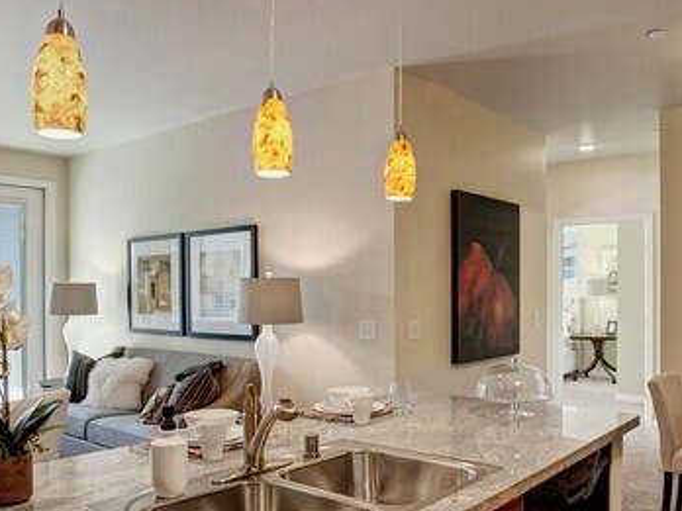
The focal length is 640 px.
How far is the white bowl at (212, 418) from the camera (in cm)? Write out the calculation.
Edges: (184, 418), (240, 415)
Actual span ≈ 16.5 cm
Span in the image = √((240 − 184)² + (418 − 415)²) = 56 px
Depth = focal length × actual span ÷ span in the image = 640 × 16.5 ÷ 56 = 188.6 cm
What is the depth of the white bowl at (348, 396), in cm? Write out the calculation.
Edges: (325, 399), (372, 395)
Actual span ≈ 18.4 cm
Span in the image = √((372 − 325)² + (399 − 395)²) = 47 px
Depth = focal length × actual span ÷ span in the image = 640 × 18.4 ÷ 47 = 250.6 cm
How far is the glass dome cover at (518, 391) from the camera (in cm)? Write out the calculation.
Edges: (485, 368), (546, 403)
Actual span ≈ 28.4 cm
Span in the image = √((546 − 485)² + (403 − 368)²) = 70 px
Depth = focal length × actual span ÷ span in the image = 640 × 28.4 ÷ 70 = 259.7 cm
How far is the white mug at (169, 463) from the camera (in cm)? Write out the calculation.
Edges: (167, 435), (171, 498)
Actual span ≈ 14.6 cm
Span in the image = √((171 − 167)² + (498 − 435)²) = 63 px
Depth = focal length × actual span ÷ span in the image = 640 × 14.6 ÷ 63 = 148.3 cm
